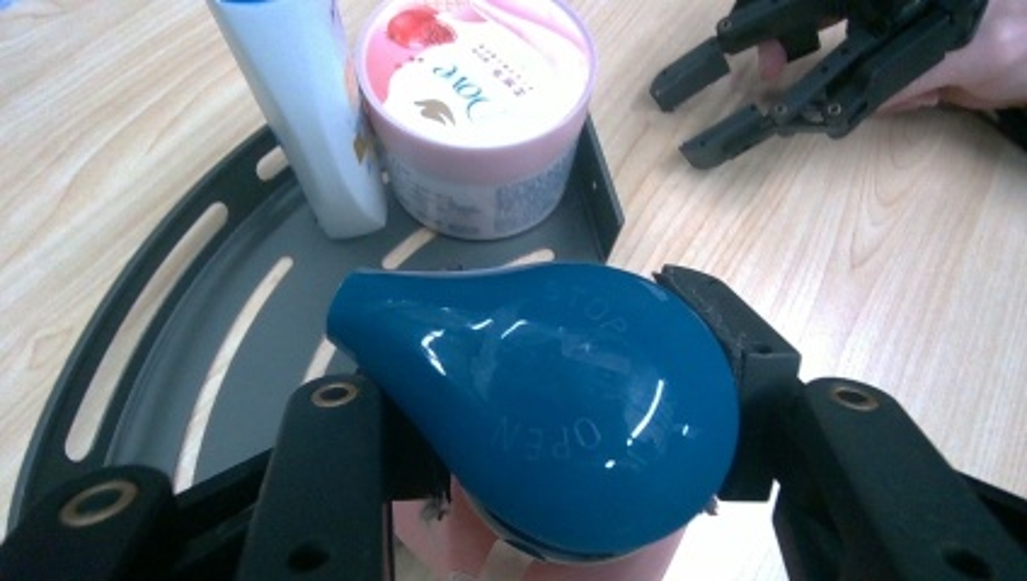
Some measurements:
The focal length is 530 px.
In this photo, which way must the white bottle travel vertically to reach the glossy blue teardrop cap seen at (551, 369): up or down? Return JSON. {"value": "down"}
Moving the dark grey slotted corner rack seen at (270, 233) horizontally to reach the glossy blue teardrop cap seen at (551, 369): right or left? Return JSON. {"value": "right"}
Which way along the image's horizontal axis does the white bottle need to go to meet the glossy blue teardrop cap seen at (551, 369)? Reply with left or right. Return JSON. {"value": "right"}
When the dark grey slotted corner rack seen at (270, 233) is moved to the white bottle, is the motion up or down in the image? Return JSON. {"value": "up"}
The glossy blue teardrop cap seen at (551, 369) doesn't move, so does the white bottle have to travel farther from the camera or closer to the camera to get to it? Return JSON. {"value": "closer"}
Is a gripper opening of 0.1 m too small to fit around the glossy blue teardrop cap seen at (551, 369)? Return JSON. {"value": false}
How does the white bottle compare with the dark grey slotted corner rack seen at (270, 233) in distance from the camera? Answer closer or farther. Return JSON. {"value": "closer"}
